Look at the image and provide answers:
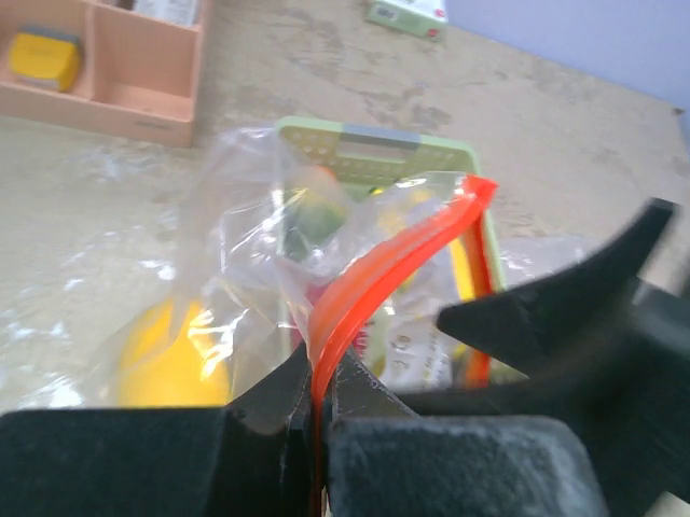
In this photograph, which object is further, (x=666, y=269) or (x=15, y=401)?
(x=666, y=269)

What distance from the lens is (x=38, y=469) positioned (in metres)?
0.030

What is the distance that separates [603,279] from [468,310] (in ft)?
0.214

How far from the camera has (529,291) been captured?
200 millimetres

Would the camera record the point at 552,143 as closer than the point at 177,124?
No

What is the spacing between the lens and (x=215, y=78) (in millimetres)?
454

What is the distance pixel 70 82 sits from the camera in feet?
1.182

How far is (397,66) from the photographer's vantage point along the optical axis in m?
0.559

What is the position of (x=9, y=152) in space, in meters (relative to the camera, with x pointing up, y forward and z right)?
(0.094, 0.356, -0.293)

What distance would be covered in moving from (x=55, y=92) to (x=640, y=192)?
767 mm

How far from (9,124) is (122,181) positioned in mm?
104

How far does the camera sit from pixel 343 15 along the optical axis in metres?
0.558

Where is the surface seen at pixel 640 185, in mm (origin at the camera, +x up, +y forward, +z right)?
(121, 658, 461)

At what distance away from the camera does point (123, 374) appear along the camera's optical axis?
32.4 cm

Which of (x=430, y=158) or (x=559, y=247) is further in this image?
(x=559, y=247)

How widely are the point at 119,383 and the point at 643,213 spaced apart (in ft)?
1.160

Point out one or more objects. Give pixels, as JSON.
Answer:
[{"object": "zipper", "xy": [401, 260]}, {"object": "zip-top bag", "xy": [232, 206]}]

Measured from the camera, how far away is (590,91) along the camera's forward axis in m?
0.701
